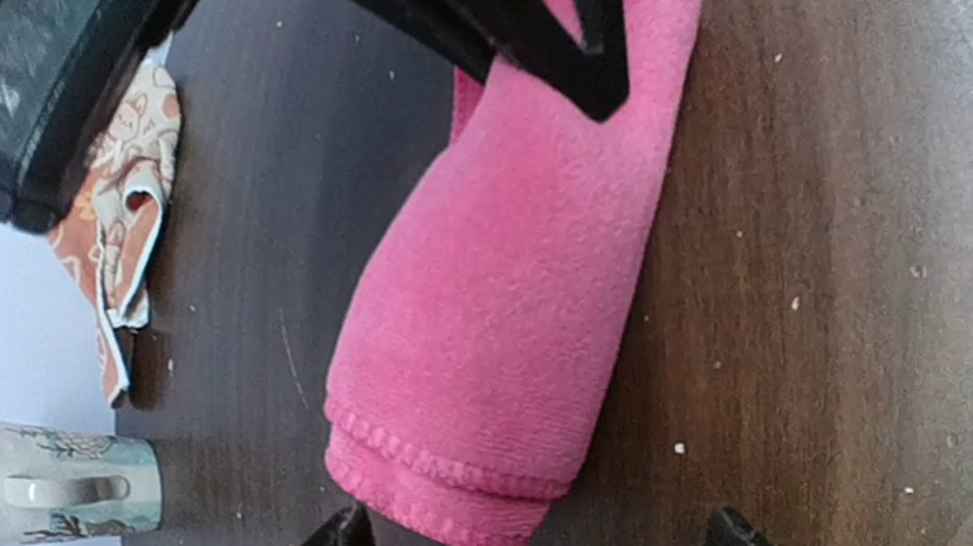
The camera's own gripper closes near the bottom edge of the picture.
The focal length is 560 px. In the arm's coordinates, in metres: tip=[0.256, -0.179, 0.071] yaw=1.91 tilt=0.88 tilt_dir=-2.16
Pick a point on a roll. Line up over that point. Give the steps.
Roll: at (517, 253)
Spot straight below the gripper: (664, 491)
Offset right in the picture ≈ -0.008 m
Offset up in the picture ≈ 0.056 m
Picture right, in the arm's axes = (cos(yaw), sin(yaw)) = (cos(1.91), sin(1.91)) = (-0.333, 0.943)
Picture up, in the arm's axes = (-sin(yaw), cos(yaw)) = (-0.943, -0.333)
Move = offset right × picture right + offset up × picture up = -0.008 × (-0.333, 0.943) + 0.056 × (-0.943, -0.333) = (-0.050, -0.026) m
Goal = tip + move = (0.256, -0.179) + (-0.050, -0.026) = (0.206, -0.205) m
Distance to move = √((-0.050)² + (-0.026)²) = 0.056 m
Lined up already (within 0.02 m)? 0.056 ≥ 0.02, so no
